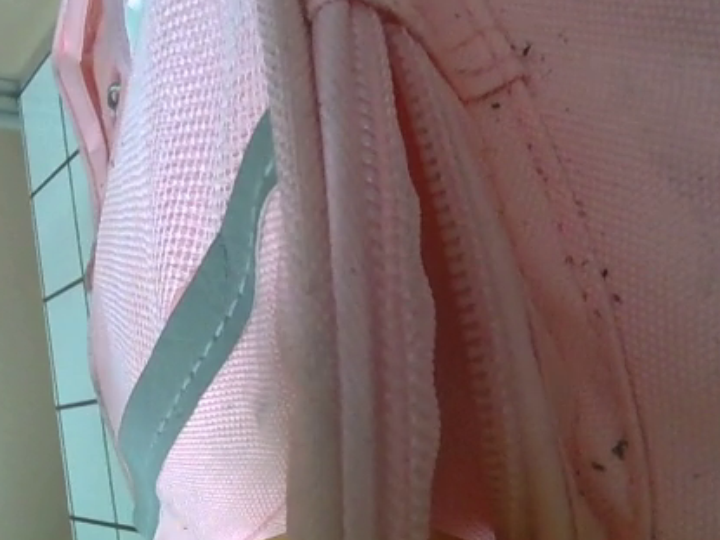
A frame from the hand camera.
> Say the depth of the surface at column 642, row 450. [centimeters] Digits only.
8.7
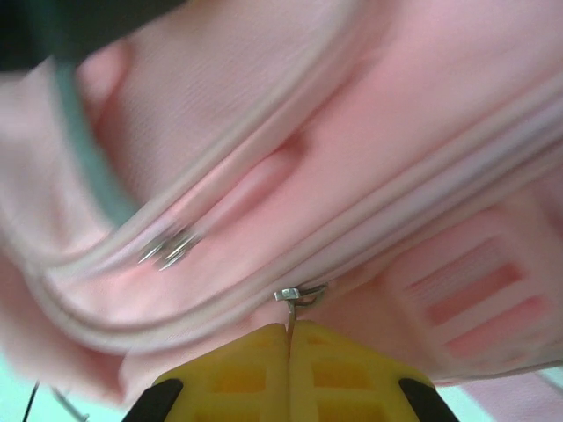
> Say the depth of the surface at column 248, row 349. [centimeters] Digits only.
7.5
